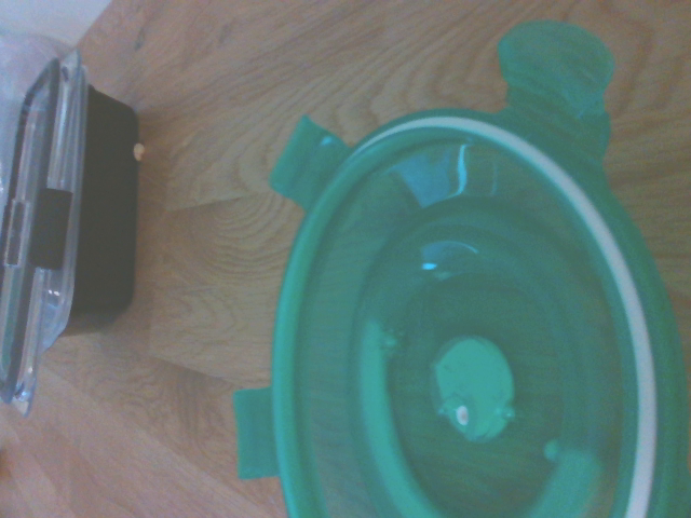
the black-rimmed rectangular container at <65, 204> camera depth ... 45.6 centimeters
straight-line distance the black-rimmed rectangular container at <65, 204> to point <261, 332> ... 21.3 centimeters
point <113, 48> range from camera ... 62.7 centimeters
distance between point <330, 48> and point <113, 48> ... 40.2 centimeters
